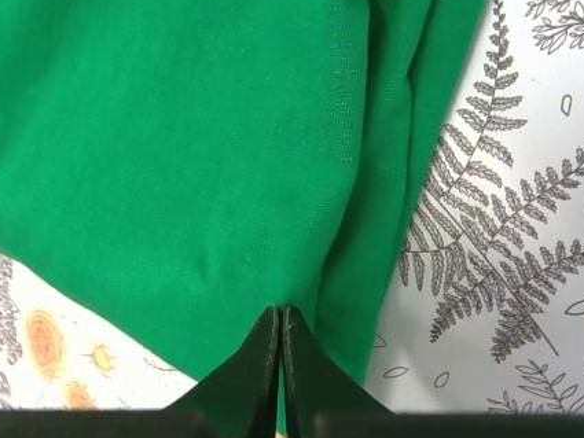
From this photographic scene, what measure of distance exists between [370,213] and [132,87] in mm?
97

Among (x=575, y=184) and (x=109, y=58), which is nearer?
(x=575, y=184)

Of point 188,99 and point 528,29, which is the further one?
point 188,99

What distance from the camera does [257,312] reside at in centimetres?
16.3

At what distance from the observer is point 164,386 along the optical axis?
23.5cm

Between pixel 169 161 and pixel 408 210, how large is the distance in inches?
3.26

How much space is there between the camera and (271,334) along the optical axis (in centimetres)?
12.0

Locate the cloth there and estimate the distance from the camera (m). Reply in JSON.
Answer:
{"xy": [191, 121], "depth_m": 0.180}

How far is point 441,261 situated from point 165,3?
120 mm

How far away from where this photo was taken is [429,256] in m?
0.160

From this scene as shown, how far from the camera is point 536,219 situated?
14.3 centimetres

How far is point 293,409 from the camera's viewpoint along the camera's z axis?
7.8cm

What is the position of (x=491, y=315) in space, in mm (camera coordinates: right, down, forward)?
(56, 27, 151)

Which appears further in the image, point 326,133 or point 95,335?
point 95,335

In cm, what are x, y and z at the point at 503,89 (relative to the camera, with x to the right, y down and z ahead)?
(5.6, -3.4, 14.6)

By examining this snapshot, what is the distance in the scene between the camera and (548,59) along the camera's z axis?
139 mm

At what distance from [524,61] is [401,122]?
0.034 meters

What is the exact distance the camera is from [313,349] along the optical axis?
109 millimetres
